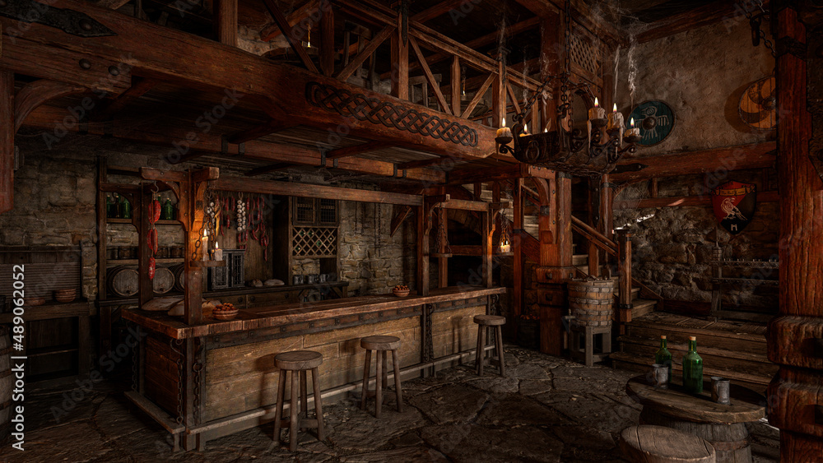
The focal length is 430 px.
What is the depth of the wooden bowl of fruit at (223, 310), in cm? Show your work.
Edge pixels: (212, 311), (238, 311)
Physical span ≈ 25.5 cm
Span in the image = 238 - 212 = 26 px
Depth = focal length * physical span / span in the image = 430 * 25.5 / 26 = 421.7 cm
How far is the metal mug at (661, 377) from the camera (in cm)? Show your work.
Edge pixels: (660, 364), (661, 388)
Physical span ≈ 19.8 cm
Span in the image = sqrt((661 - 660)^2 + (388 - 364)^2) = 24 px
Depth = focal length * physical span / span in the image = 430 * 19.8 / 24 = 354.8 cm
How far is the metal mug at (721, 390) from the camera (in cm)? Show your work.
Edge pixels: (720, 377), (720, 404)
Physical span ≈ 19.4 cm
Span in the image = 404 - 377 = 27 px
Depth = focal length * physical span / span in the image = 430 * 19.4 / 27 = 309.0 cm
